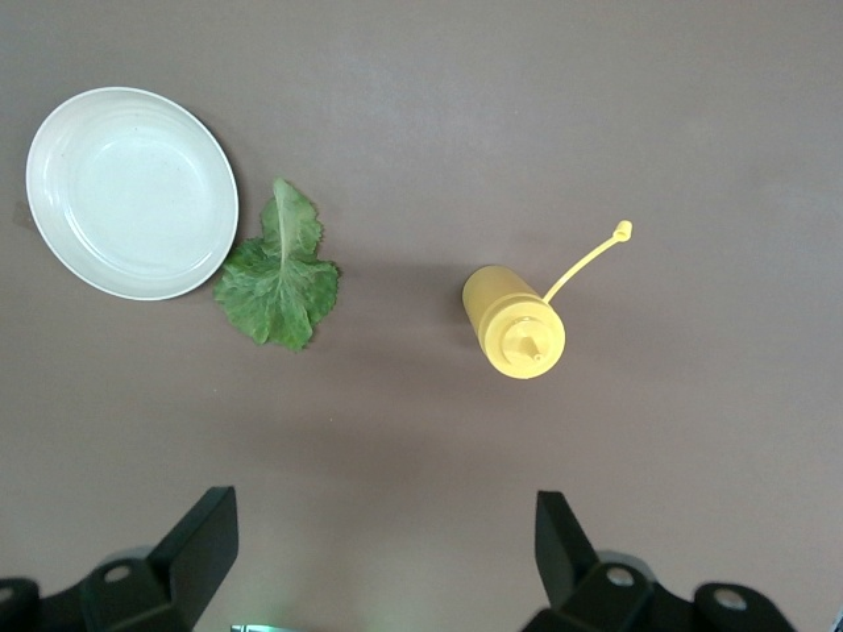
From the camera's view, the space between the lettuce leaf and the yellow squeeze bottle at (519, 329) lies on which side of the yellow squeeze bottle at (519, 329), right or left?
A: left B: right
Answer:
A
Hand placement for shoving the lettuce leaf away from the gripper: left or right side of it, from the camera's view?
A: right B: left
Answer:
A
